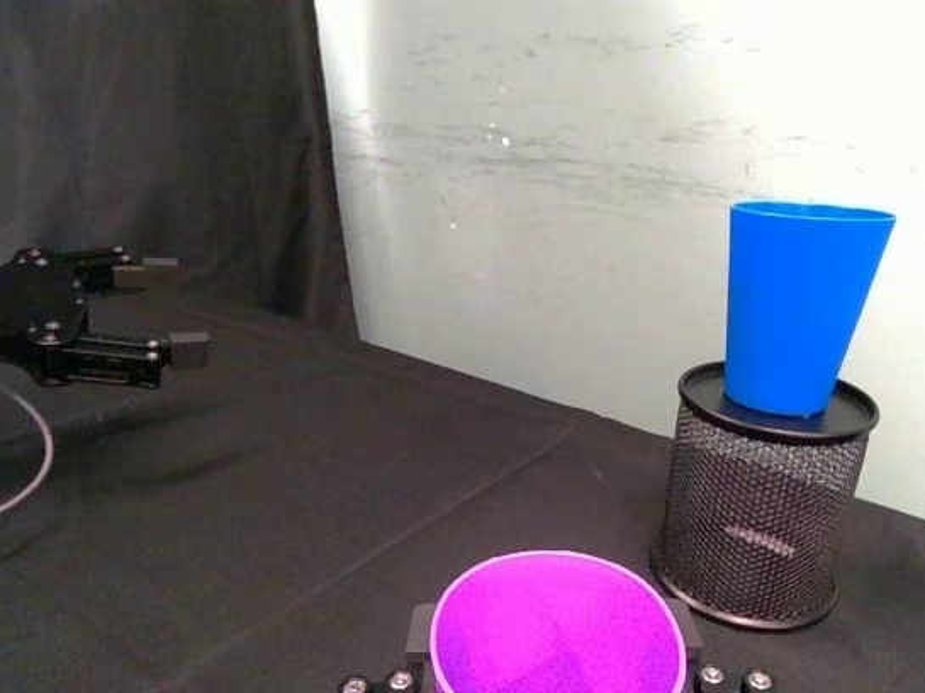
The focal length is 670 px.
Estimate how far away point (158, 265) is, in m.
0.39
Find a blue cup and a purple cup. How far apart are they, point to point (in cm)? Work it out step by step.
Blue cup: pixel (801, 259), depth ≈ 25.0 cm
Purple cup: pixel (557, 649), depth ≈ 16.6 cm
Difference in the image plane ≈ 15.3 cm
Depth difference = 25.0 - 16.6 = 8.4 cm
Straight-line distance = √(difference in the image plane² + depth difference²) = √(15.3² + 8.4²) = 17.5 cm
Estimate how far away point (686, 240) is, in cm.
73.1
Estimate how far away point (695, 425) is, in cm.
28.8
